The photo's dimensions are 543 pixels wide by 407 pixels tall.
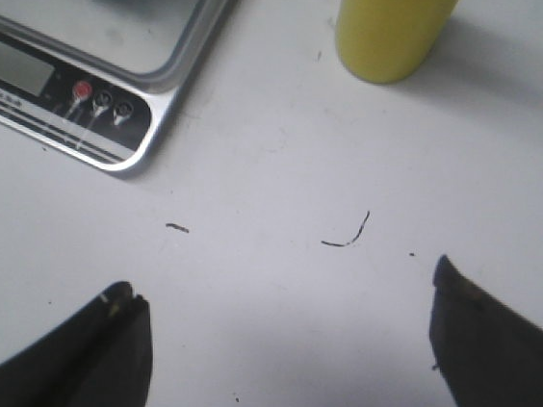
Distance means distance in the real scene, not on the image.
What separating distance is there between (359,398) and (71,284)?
188 millimetres

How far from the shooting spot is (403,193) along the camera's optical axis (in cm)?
30.8

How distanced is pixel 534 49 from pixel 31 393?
36.0 cm

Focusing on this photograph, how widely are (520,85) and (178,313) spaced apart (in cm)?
27.2

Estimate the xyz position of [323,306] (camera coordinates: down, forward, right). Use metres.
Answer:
(0.064, 0.296, 0.032)

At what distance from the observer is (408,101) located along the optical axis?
1.048 feet

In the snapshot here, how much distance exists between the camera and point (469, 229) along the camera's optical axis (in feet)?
0.997

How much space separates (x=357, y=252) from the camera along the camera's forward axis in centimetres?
30.2

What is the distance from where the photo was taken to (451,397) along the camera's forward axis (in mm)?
286

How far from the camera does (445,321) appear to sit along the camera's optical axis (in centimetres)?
10.7

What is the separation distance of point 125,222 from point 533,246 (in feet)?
0.851

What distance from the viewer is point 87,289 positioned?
0.981 ft

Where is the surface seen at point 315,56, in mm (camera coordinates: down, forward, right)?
(-102, 326, 30)

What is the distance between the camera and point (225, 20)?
330 millimetres

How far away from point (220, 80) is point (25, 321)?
0.641ft

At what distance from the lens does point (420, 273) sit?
0.299 m

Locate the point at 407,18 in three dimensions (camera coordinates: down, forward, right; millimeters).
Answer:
(-98, 247, 72)

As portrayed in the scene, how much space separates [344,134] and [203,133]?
94 mm
